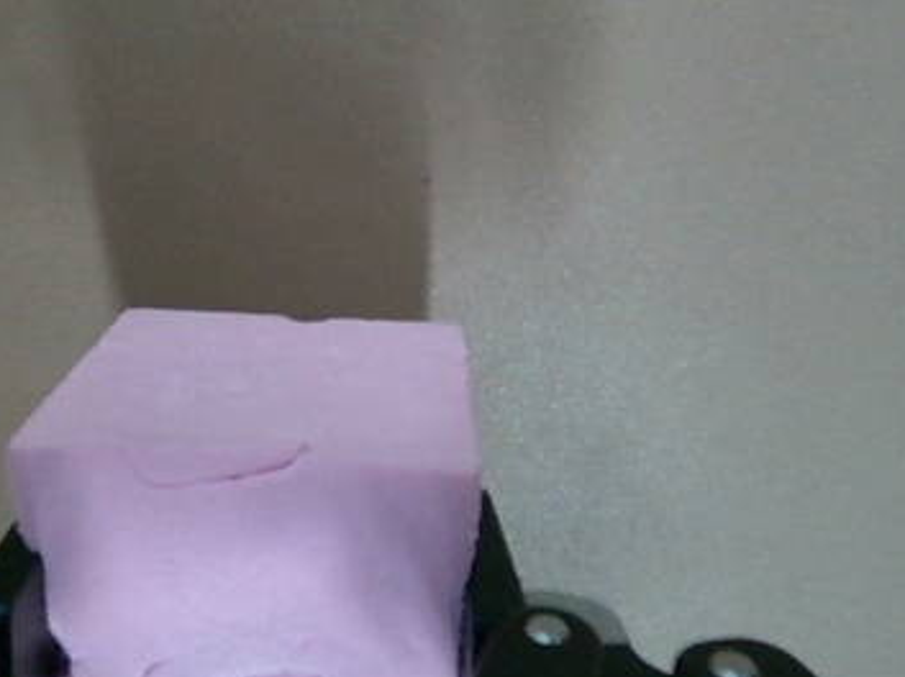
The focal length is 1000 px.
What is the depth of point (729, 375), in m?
0.213
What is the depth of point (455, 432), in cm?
13.4
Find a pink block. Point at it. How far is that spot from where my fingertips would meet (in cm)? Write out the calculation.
Where the fingertips would meet: at (263, 568), depth ≈ 16.4 cm
Pink block: at (247, 491), depth ≈ 12.6 cm
Forward = object depth − fingertip depth = 12.6 − 16.4 = -3.8 cm
Right of the fingertips ≈ 0.0 cm
Down from the fingertips ≈ -2.5 cm
Total distance = √(forward² + right² + down²) = √((-3.8)² + 0.0² + (-2.5)²) = 4.5 cm
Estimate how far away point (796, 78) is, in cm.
19.7
